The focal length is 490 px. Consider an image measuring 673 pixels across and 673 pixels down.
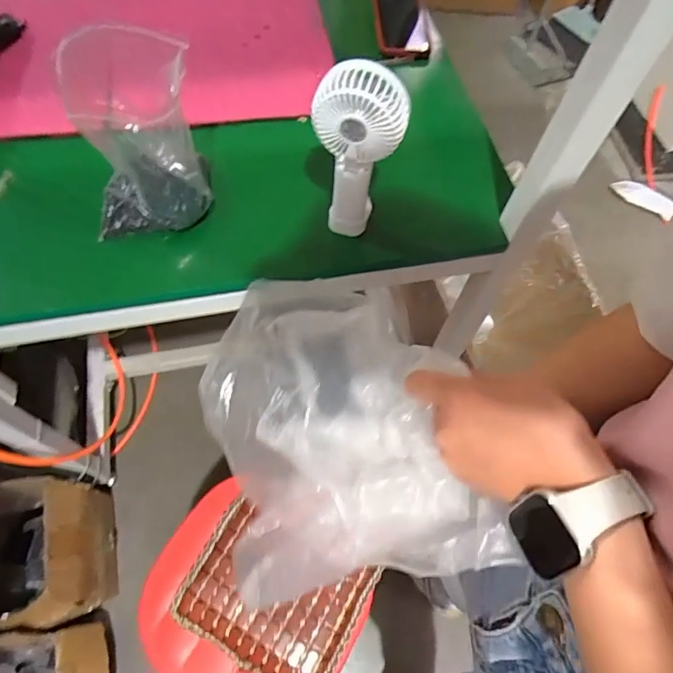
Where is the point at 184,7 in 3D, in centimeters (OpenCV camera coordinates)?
(-22.3, -48.2, 71.4)

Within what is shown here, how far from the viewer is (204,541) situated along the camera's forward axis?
731 millimetres

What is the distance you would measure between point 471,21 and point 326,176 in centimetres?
212.8

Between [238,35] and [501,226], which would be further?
[238,35]

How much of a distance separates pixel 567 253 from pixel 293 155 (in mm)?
729

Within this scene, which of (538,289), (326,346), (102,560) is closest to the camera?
(326,346)

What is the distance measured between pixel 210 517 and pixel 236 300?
1.203 feet

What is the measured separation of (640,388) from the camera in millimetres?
323

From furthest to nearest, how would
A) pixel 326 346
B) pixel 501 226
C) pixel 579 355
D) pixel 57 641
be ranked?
pixel 57 641, pixel 501 226, pixel 326 346, pixel 579 355

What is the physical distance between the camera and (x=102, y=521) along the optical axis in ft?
3.579

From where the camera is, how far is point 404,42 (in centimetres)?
135.2

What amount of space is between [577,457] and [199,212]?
18.10 inches

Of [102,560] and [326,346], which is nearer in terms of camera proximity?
[326,346]

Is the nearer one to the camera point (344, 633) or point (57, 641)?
point (344, 633)

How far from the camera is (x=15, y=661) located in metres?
0.875

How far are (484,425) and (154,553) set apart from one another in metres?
1.147

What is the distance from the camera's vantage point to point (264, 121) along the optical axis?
65.2 cm

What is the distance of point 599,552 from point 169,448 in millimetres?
1209

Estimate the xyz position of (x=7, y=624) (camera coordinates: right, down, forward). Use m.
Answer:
(-0.561, 0.492, 0.831)

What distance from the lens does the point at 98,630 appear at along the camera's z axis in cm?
100.5

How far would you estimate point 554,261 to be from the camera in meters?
1.130

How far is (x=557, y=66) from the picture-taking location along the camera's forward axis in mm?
2034

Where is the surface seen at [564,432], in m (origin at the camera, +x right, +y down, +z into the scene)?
(0.123, 0.052, 0.264)
